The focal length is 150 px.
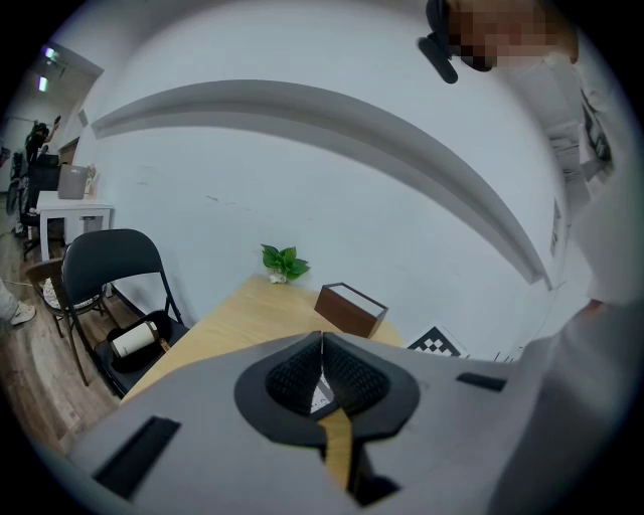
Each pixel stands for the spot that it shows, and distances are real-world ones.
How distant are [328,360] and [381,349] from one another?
3.9 centimetres

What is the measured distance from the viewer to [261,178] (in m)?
0.584

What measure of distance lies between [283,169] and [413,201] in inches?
23.34

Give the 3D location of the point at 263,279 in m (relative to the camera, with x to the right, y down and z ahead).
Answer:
(-0.253, 0.092, 0.618)

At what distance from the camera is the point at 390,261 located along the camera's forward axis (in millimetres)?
662

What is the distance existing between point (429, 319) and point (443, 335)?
2.568 feet

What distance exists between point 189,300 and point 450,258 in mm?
1446

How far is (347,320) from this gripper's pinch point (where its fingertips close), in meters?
0.359

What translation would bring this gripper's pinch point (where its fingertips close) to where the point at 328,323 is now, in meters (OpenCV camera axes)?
(0.011, 0.158, 0.354)

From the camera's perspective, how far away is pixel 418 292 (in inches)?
27.41

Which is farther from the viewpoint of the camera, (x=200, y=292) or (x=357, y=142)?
(x=200, y=292)

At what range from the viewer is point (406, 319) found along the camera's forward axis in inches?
28.49

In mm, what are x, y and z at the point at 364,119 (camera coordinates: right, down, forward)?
(170, -562, 477)

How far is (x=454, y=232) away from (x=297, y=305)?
0.842m

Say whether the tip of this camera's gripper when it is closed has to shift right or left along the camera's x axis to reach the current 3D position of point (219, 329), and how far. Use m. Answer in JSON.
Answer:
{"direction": "left", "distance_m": 0.241}

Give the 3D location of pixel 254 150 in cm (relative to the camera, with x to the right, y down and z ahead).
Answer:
(-30.4, -47.7, 55.8)

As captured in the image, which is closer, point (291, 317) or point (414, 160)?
point (291, 317)

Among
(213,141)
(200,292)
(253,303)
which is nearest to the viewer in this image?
(253,303)

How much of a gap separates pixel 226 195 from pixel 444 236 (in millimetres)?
1062

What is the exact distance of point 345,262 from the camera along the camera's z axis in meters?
0.657

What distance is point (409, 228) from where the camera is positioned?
63.6cm

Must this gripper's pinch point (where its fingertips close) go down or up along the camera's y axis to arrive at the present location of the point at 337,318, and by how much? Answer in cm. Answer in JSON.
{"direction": "down", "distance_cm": 13.8}

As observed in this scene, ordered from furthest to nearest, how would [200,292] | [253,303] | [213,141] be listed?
[200,292], [213,141], [253,303]

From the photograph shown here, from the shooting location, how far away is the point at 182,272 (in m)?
0.648

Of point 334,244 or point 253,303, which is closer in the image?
point 253,303

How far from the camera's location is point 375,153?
572 mm

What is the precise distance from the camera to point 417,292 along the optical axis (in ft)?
2.282
